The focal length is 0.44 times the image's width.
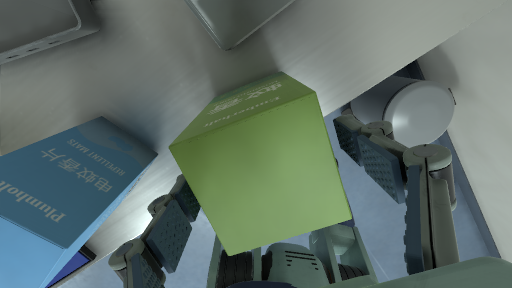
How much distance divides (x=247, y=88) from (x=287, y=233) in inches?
5.68

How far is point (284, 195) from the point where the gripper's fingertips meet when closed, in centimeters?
3.4

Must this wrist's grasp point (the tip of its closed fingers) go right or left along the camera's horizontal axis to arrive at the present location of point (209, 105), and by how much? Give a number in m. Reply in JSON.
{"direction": "left", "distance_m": 0.052}

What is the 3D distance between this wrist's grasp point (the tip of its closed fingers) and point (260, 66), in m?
0.142

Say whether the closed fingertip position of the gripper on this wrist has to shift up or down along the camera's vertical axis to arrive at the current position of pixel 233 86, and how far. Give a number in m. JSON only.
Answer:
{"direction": "up", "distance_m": 0.082}

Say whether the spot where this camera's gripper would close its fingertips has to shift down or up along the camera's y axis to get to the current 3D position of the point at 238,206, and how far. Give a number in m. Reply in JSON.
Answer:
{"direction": "down", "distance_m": 0.023}

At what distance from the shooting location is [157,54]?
262 mm

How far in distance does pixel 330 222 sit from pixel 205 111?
0.420 ft

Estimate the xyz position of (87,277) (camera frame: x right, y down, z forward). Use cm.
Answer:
(-114.6, 90.8, 160.8)

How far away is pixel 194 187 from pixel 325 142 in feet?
0.260

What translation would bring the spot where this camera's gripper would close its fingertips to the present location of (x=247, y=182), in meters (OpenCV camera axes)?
(-0.012, 0.007, -0.032)

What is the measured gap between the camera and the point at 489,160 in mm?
1000

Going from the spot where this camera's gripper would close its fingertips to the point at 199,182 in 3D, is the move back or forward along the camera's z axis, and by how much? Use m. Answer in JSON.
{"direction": "back", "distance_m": 0.032}

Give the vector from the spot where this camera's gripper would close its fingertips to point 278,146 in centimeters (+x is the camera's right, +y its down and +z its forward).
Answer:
(0.5, -1.4, -4.0)

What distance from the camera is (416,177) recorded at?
85 mm

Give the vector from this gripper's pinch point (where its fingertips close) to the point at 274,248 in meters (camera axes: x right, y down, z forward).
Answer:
(0.033, 0.211, 0.343)

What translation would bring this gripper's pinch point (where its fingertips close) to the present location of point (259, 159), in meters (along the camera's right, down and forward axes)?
(-0.005, -0.007, -0.037)

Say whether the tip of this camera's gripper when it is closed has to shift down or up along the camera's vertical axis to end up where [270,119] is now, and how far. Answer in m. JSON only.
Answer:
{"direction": "up", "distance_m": 0.028}

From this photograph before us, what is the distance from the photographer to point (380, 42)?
10.22 inches

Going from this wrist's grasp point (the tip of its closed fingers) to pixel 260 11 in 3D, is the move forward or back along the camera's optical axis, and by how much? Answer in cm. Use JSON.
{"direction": "forward", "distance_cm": 3.9}
